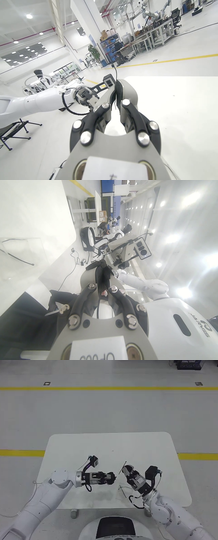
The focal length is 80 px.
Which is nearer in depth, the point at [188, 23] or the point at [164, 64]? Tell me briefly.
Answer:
The point at [164, 64] is the nearer one.
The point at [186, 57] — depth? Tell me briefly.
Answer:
186 centimeters from the camera.
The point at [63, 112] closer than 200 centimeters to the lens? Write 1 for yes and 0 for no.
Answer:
0
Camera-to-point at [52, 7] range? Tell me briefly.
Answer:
The point at [52, 7] sits about 439 centimeters away.
